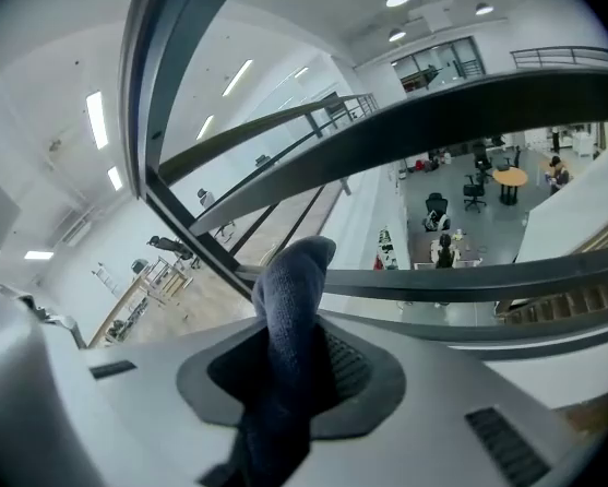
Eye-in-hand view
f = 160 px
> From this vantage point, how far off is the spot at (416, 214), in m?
4.633 m, roughly.
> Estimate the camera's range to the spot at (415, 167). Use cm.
The spot at (415, 167) sits about 622.3 cm away.
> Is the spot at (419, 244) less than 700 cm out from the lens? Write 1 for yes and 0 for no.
1
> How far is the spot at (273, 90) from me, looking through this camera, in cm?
I'd say 378.7 cm.
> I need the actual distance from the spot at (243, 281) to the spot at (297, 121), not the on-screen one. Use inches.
roughly 207.7 in
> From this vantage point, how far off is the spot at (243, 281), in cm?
It's 49.3 cm away.
